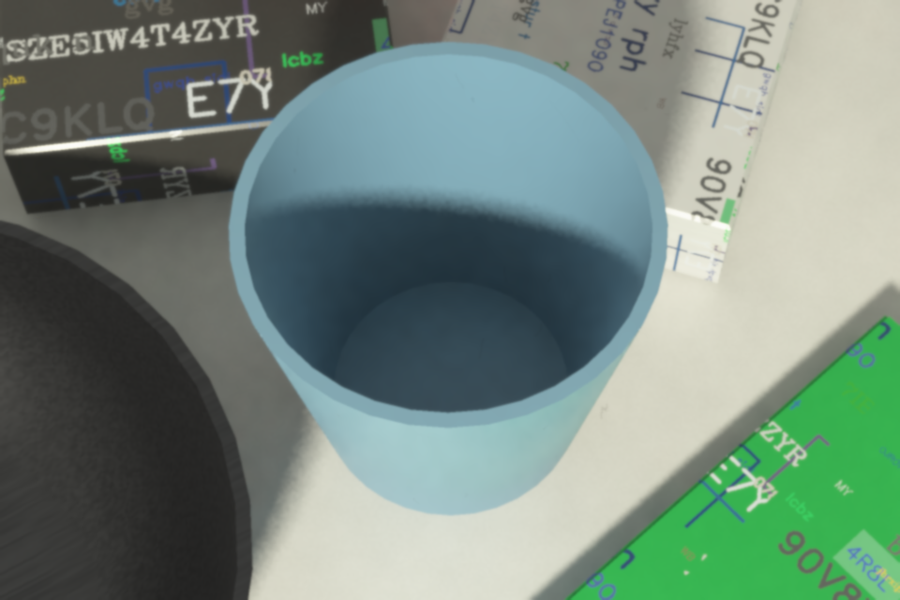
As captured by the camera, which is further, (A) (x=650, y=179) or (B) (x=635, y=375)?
(B) (x=635, y=375)

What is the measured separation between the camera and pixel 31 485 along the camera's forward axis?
0.434 metres

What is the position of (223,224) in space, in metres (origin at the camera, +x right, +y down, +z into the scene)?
(-0.054, -0.018, 0.468)

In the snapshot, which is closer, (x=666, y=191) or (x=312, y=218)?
(x=312, y=218)

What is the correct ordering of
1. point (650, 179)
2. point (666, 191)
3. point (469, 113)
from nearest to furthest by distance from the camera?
1. point (650, 179)
2. point (469, 113)
3. point (666, 191)

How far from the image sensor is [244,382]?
450mm

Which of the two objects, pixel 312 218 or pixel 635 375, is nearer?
pixel 312 218

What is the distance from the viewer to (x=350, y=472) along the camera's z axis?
0.440 meters

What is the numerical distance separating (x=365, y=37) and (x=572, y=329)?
0.085 metres

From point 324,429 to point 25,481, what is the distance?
74 millimetres

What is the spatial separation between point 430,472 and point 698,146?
10.5 cm

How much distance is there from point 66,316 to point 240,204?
64 millimetres

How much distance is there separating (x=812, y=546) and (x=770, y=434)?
0.088 ft

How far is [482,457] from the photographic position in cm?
38.4

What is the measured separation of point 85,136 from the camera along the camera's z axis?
44.6 centimetres

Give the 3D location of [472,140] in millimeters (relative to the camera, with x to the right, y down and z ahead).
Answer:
(5, -34, 415)

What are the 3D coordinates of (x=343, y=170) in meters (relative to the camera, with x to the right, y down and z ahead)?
(-0.022, -0.027, 0.412)

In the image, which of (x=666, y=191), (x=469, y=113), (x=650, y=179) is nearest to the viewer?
(x=650, y=179)

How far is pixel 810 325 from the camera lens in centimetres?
45.5

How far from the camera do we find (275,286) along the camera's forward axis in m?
0.397

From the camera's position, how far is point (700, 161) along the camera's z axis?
444 mm

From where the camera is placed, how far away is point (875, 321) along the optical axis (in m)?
0.456

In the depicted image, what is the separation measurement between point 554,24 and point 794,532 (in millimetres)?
130
